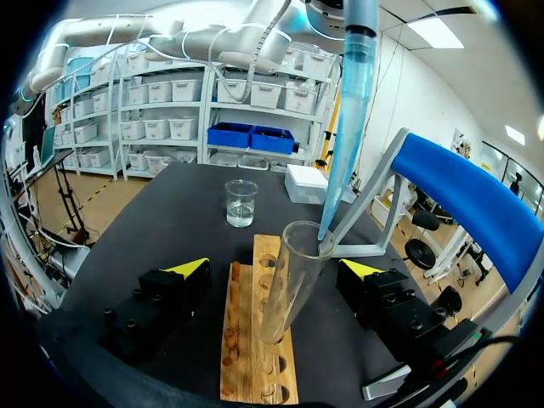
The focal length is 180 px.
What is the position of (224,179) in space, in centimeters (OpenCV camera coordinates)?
(-16.0, -6.0, 54.6)

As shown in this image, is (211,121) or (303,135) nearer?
(211,121)

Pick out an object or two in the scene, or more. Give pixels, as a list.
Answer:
- clear test tube (288, 285)
- wooden rack (248, 358)

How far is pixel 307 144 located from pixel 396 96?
167.4 centimetres

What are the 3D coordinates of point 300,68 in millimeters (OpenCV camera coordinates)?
(246, -1291, 1424)

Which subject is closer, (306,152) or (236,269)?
(236,269)

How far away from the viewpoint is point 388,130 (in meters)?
2.204

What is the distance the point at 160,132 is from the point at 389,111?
3056mm

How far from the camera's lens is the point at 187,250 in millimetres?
287

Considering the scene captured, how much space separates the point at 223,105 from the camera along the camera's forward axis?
57.71 inches

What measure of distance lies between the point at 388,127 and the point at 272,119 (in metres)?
1.756

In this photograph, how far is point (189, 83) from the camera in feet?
4.401

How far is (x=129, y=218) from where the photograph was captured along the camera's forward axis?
12.18 inches

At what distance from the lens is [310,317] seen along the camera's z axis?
8.62 inches

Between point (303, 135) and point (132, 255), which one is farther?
point (303, 135)

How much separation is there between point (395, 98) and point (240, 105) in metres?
2.275

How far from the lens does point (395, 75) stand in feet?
5.709

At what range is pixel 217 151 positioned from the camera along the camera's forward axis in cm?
203.7
